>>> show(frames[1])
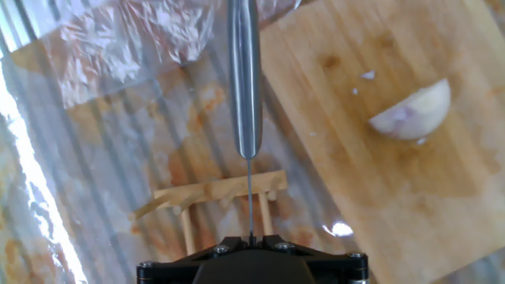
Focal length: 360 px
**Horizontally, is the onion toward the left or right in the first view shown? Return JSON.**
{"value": "right"}

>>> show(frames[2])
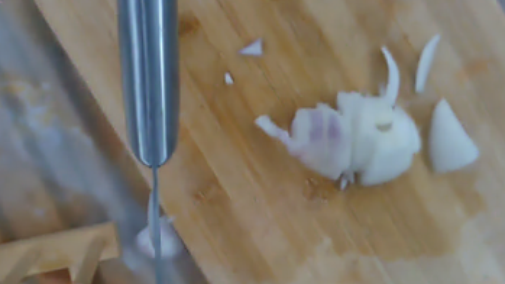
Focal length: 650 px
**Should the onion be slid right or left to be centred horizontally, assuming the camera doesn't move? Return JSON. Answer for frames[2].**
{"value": "left"}

